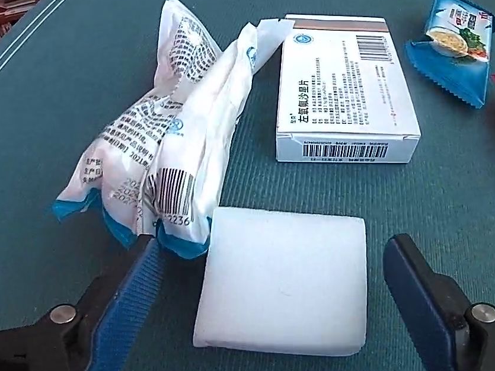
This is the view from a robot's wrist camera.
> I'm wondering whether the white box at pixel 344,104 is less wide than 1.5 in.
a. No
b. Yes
a
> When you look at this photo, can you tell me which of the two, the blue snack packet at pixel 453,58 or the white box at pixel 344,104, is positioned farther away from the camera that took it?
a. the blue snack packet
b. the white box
a
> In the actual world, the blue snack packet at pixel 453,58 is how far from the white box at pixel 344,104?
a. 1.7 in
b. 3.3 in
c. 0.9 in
b
